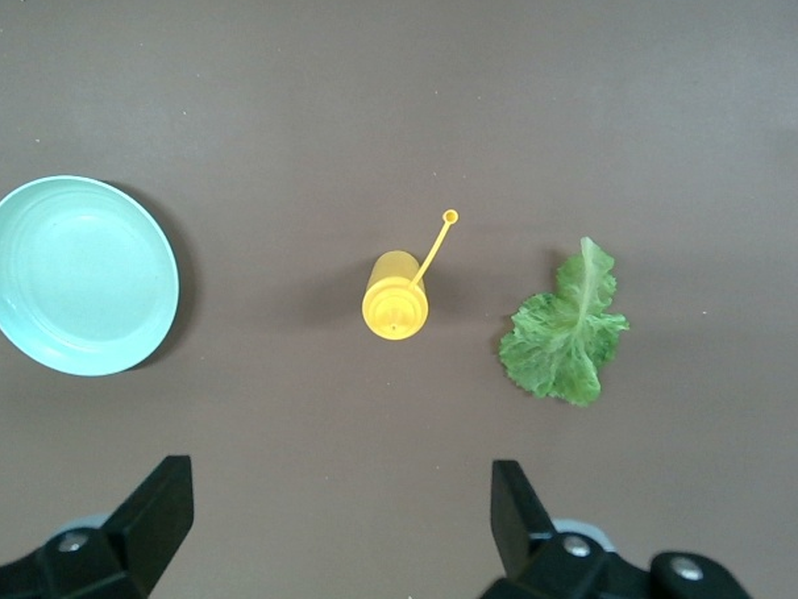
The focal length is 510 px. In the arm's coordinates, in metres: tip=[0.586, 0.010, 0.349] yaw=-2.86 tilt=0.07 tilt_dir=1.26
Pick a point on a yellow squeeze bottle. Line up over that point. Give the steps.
Yellow squeeze bottle: at (395, 308)
Spot straight below the gripper: (373, 318)
Error right in the image ≈ 0.016 m
Error up in the image ≈ 0.009 m
Image right, in the arm's axes = (cos(yaw), sin(yaw)) = (cos(-2.86), sin(-2.86)) = (-0.961, -0.278)
Image up, in the arm's axes = (-sin(yaw), cos(yaw)) = (0.278, -0.961)
Move = error right · image right + error up · image up = 0.016 · (-0.961, -0.278) + 0.009 · (0.278, -0.961) = (-0.013, -0.013) m
New position = tip + move = (0.586, 0.010) + (-0.013, -0.013) = (0.573, -0.003) m
Length of the move = √((-0.013)² + (-0.013)²) = 0.018 m
Lined up to begin with (within 0.02 m)? 0.018 < 0.02, so yes
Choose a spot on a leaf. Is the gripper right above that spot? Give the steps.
Leaf: at (556, 349)
Spot straight below the gripper: (373, 318)
Error right in the image ≈ 0.174 m
Error up in the image ≈ -0.065 m
Image right, in the arm's axes = (cos(yaw), sin(yaw)) = (cos(-2.86), sin(-2.86)) = (-0.961, -0.278)
Image up, in the arm's axes = (-sin(yaw), cos(yaw)) = (0.278, -0.961)
Move = error right · image right + error up · image up = 0.174 · (-0.961, -0.278) + (-0.065) · (0.278, -0.961) = (-0.185, 0.014) m
New position = tip + move = (0.586, 0.010) + (-0.185, 0.014) = (0.401, 0.024) m
Length of the move = √((-0.185)² + 0.014²) = 0.186 m
Lined up (within 0.02 m)? 0.186 ≥ 0.02, so no
